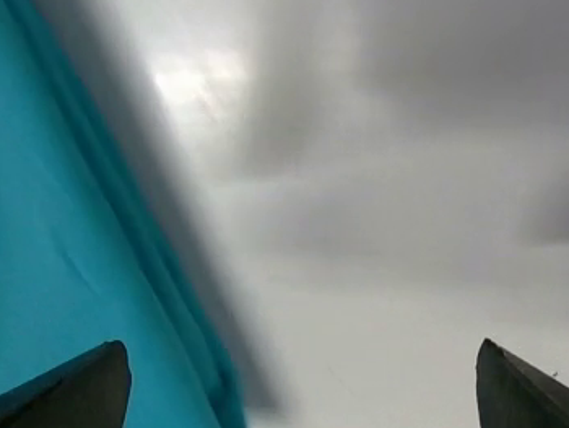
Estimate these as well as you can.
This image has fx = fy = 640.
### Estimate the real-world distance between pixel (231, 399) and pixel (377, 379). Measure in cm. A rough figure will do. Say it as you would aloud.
Five centimetres.

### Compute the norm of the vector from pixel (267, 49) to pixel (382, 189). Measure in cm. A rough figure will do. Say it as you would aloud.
Four centimetres.

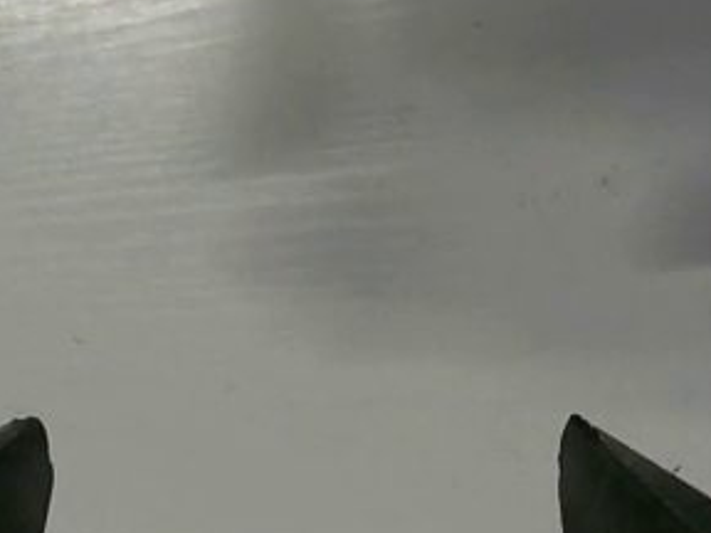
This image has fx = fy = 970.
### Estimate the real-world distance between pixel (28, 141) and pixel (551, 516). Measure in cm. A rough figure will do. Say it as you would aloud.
Fourteen centimetres.

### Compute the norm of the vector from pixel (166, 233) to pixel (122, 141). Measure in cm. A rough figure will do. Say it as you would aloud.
Two centimetres.

